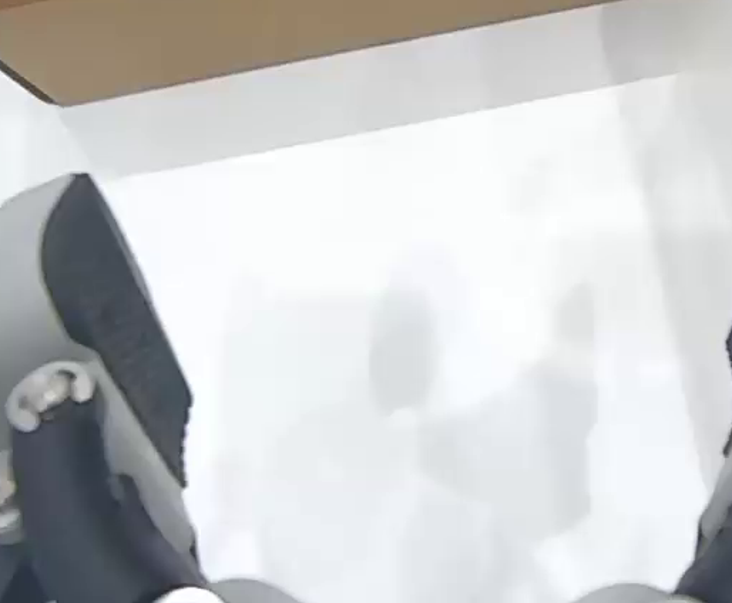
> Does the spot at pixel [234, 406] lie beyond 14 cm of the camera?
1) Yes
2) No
1) Yes
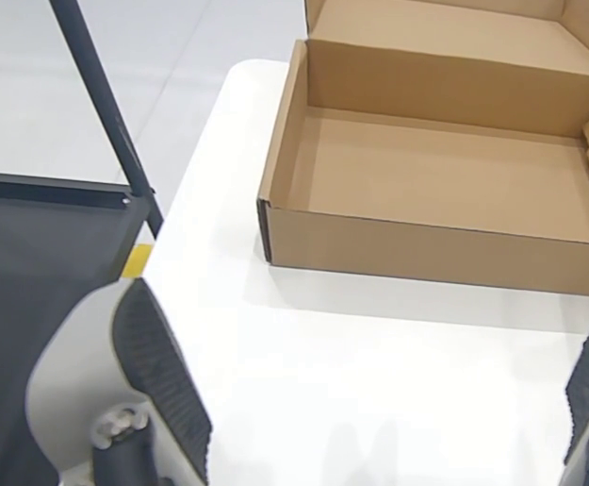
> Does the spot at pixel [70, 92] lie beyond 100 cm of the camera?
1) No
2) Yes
2) Yes
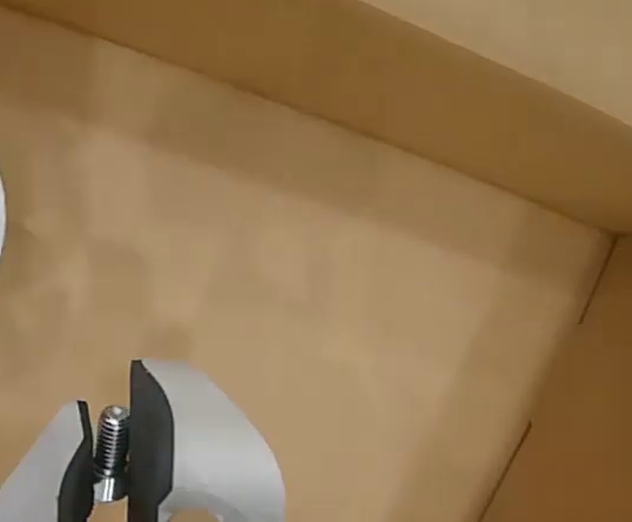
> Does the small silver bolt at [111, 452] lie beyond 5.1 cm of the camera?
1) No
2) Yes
2) Yes
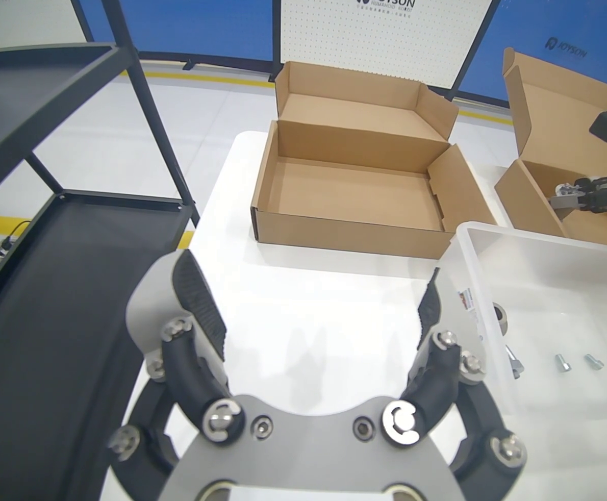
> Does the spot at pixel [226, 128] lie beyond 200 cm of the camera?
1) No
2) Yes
1) No
